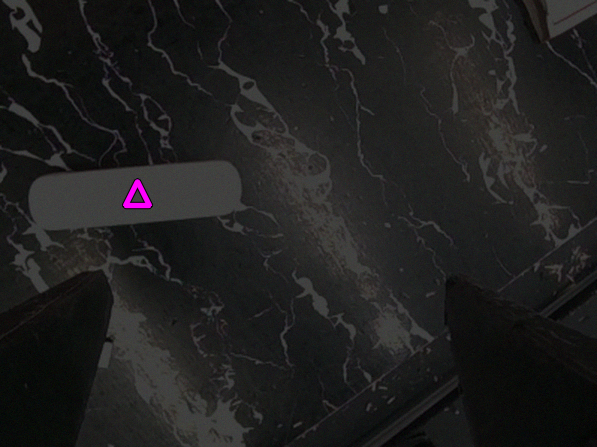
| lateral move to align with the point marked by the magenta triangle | left by 0.07 m |
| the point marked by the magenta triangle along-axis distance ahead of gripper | 0.11 m |
